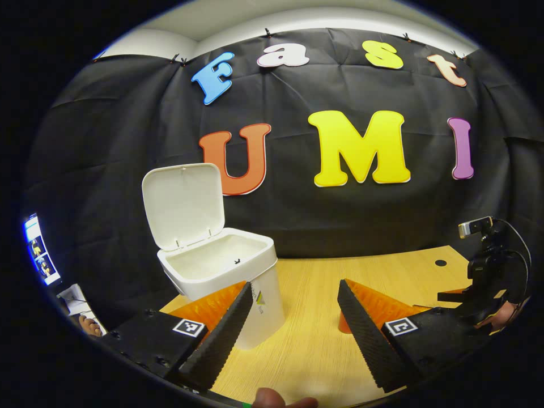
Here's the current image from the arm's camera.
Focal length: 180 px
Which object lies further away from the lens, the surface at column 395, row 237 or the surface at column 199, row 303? The surface at column 395, row 237.
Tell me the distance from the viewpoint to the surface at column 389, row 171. 51.1 centimetres.
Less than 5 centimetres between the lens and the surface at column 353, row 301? Nope.
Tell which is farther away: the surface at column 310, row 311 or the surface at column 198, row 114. The surface at column 198, row 114.
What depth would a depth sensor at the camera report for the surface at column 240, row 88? 61.1 centimetres.
